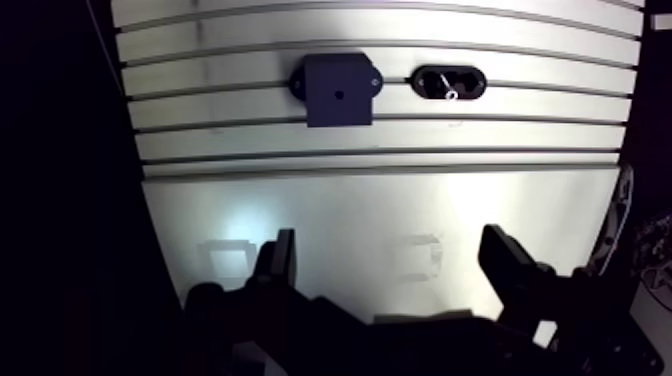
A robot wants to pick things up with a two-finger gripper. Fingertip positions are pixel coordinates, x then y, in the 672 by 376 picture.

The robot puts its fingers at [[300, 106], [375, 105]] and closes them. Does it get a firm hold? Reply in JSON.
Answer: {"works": true}

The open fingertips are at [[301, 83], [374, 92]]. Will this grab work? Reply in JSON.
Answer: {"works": true}

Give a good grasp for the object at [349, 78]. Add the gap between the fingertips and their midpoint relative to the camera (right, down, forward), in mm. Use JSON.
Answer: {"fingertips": [[299, 89], [375, 87]], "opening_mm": 90, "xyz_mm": [19, -122, 442]}

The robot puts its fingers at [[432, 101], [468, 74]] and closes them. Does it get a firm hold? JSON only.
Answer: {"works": false, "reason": "slips"}

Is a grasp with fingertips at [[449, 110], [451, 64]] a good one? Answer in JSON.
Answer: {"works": true}

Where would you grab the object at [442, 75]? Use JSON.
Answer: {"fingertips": [[452, 108], [458, 64]]}

